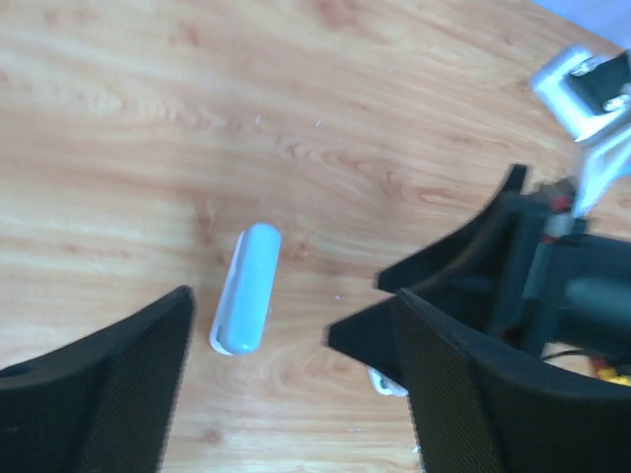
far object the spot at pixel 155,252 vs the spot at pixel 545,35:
The spot at pixel 545,35.
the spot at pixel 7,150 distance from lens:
12 inches.
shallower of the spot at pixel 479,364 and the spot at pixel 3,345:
The spot at pixel 479,364.
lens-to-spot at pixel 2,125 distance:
12 inches.
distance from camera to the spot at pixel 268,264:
13 inches.
